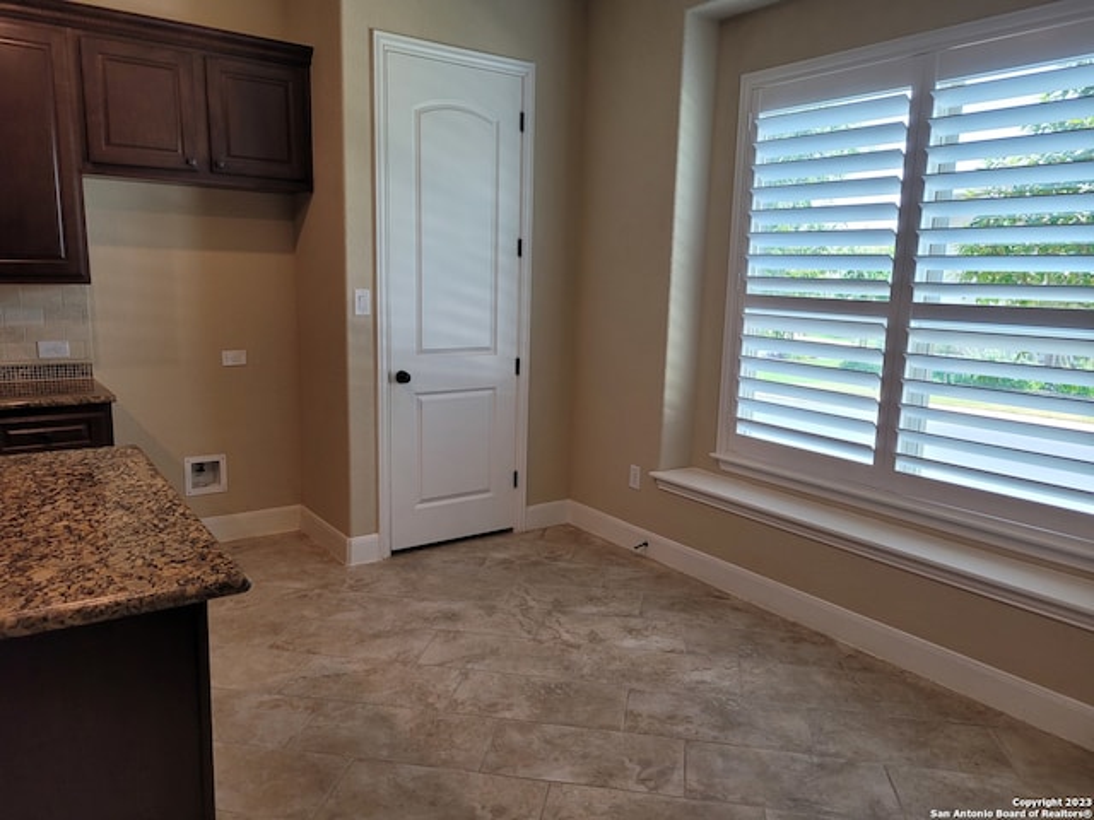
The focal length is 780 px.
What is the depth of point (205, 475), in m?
4.172
